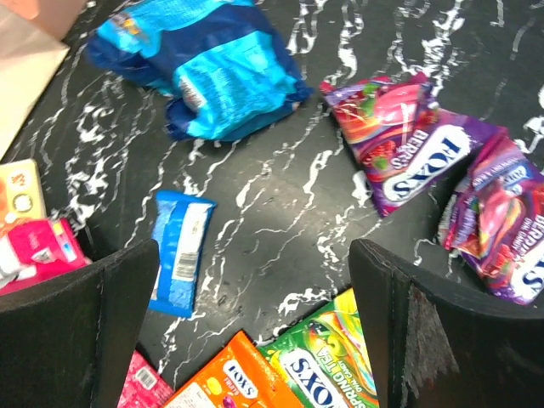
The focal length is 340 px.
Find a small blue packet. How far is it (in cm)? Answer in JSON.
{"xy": [184, 217], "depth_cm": 33.5}
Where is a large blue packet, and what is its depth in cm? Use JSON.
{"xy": [210, 53], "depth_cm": 29.3}
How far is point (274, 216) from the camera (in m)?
0.36
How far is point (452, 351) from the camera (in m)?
0.07
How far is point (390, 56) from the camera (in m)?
0.36
